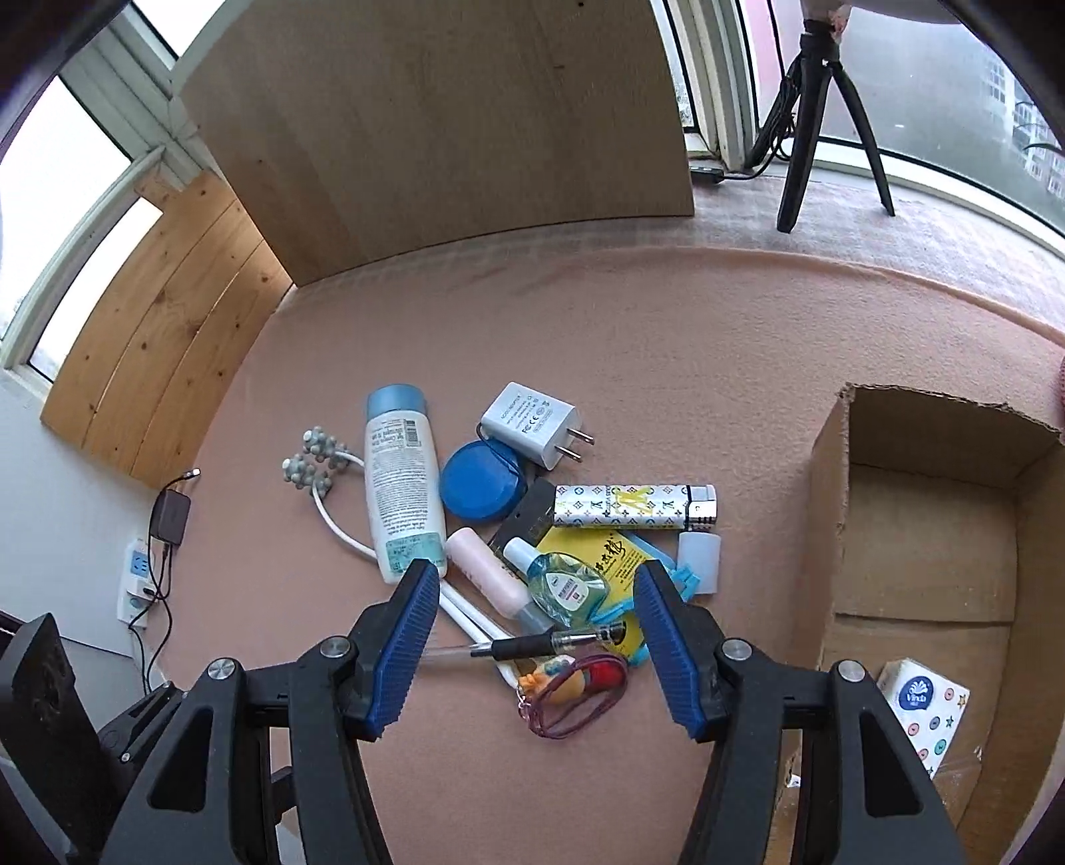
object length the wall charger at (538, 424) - 2 in
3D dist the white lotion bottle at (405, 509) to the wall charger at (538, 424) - 4 in
